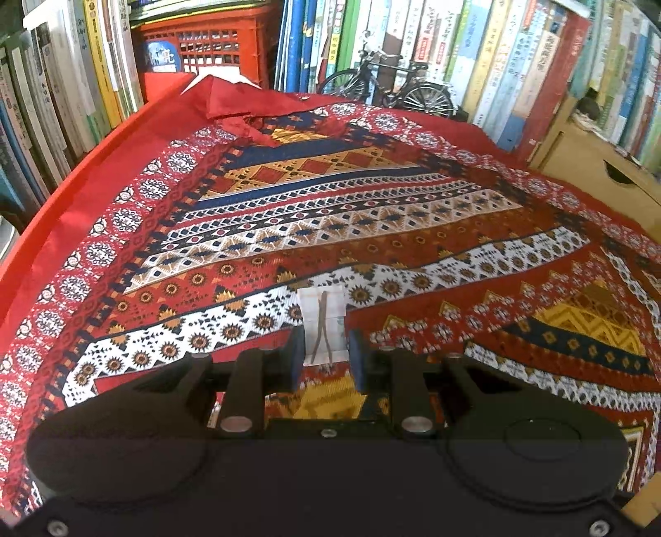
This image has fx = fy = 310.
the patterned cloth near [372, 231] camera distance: 26.1 centimetres
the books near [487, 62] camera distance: 29.4 centimetres
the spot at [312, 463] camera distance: 4.8 centimetres
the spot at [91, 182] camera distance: 23.4 centimetres
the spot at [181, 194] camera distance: 26.2 centimetres
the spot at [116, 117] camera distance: 34.3 centimetres
